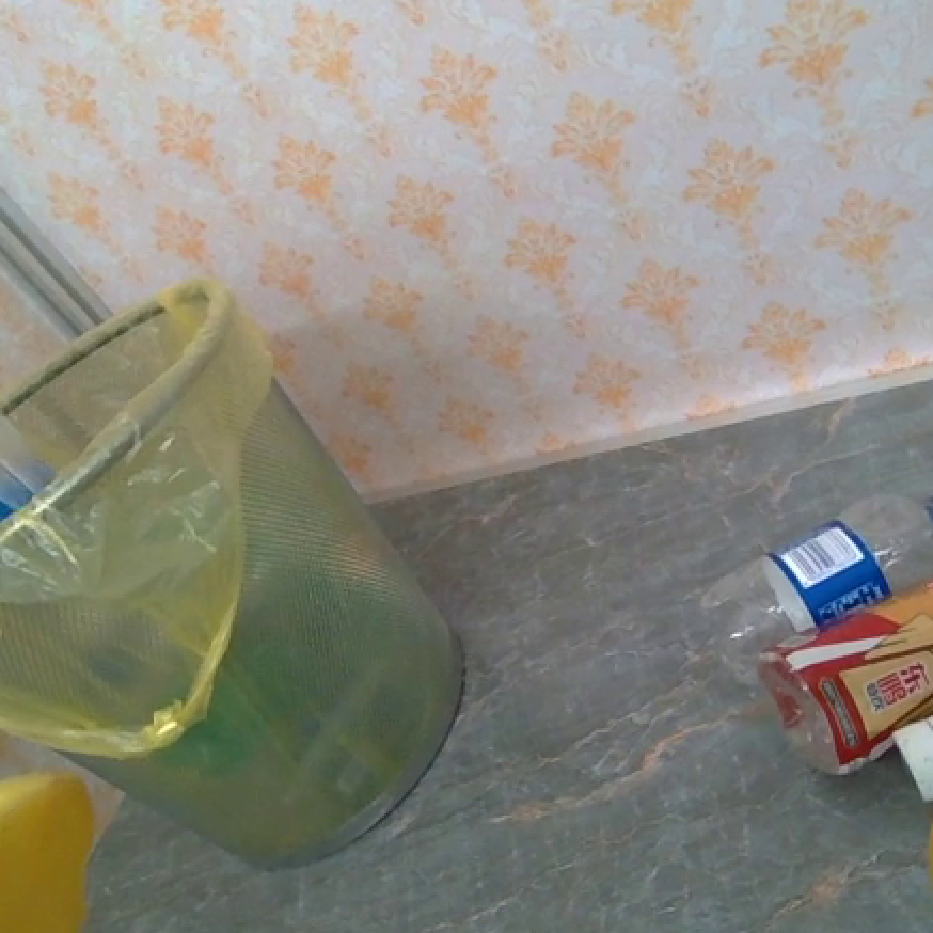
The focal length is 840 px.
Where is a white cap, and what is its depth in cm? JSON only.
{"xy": [927, 744], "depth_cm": 33.5}
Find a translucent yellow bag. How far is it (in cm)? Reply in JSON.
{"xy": [73, 626], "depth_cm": 35.5}
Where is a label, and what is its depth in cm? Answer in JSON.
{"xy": [833, 573], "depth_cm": 41.1}
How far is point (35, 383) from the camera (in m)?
0.545
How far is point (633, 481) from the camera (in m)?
0.631
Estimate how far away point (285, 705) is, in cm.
43.9
